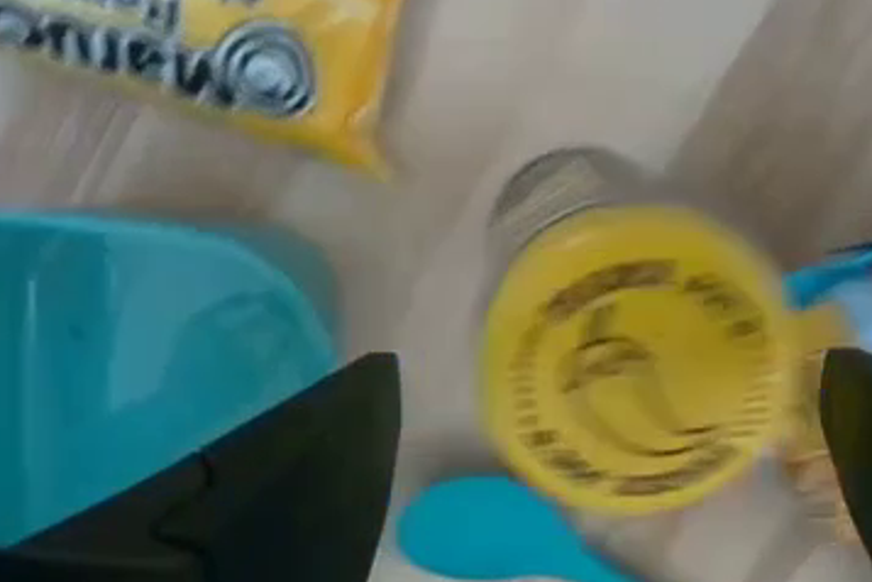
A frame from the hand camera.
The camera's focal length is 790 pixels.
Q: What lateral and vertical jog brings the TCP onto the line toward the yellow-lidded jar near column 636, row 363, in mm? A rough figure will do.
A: right: 2 / up: 1
